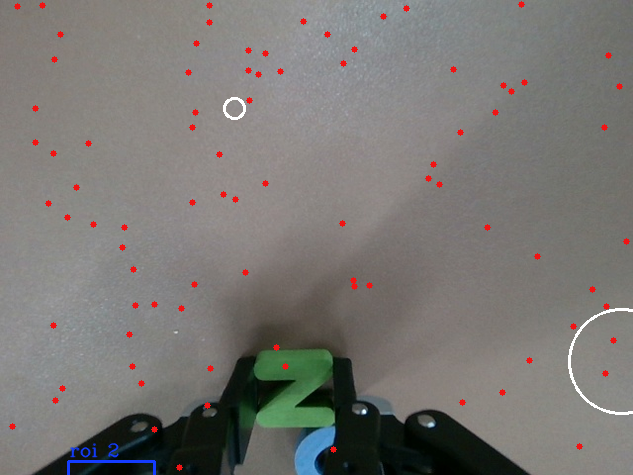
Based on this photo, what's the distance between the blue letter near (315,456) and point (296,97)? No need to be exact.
6in.
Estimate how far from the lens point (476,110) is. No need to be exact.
6in.
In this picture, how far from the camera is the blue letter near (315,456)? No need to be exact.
6in.
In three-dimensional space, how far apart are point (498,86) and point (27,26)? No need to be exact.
7in.
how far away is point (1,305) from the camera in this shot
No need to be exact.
6in.
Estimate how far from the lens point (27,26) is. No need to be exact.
5in.
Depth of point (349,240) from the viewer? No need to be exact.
6in.
